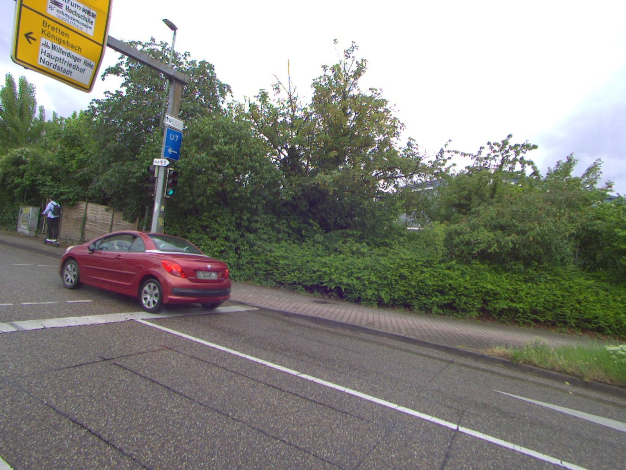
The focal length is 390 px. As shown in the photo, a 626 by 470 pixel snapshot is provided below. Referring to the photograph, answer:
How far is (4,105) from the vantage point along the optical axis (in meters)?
20.2

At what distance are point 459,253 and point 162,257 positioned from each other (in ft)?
28.4

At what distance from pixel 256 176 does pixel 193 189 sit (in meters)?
2.47

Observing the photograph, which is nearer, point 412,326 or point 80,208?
point 412,326

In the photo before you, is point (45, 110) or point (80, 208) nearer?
point (80, 208)

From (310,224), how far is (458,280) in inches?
225

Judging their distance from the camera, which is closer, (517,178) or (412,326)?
(412,326)

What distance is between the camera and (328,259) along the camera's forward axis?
12161mm

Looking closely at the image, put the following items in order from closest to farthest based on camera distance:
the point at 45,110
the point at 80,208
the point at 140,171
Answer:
the point at 140,171 → the point at 80,208 → the point at 45,110

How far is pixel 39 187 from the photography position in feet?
64.5

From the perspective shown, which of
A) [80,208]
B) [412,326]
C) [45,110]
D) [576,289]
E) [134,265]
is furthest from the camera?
[45,110]

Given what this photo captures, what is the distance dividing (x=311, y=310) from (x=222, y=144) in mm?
5576

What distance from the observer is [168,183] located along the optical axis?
12.3 meters

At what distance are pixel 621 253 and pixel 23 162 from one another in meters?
24.9

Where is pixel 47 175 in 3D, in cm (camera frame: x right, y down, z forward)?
(-1262, -269, 1861)

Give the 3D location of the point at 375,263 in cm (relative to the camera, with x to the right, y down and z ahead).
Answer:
(198, 86, 1205)

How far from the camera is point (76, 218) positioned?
17842 millimetres

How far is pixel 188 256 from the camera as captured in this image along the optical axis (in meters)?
7.05

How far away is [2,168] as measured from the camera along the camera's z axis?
17760mm

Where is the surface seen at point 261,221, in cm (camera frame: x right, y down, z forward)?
(-176, -46, 1337)

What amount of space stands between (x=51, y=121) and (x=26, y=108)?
1.18 meters

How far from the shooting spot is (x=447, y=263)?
38.4 ft

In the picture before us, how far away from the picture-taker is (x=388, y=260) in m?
12.0
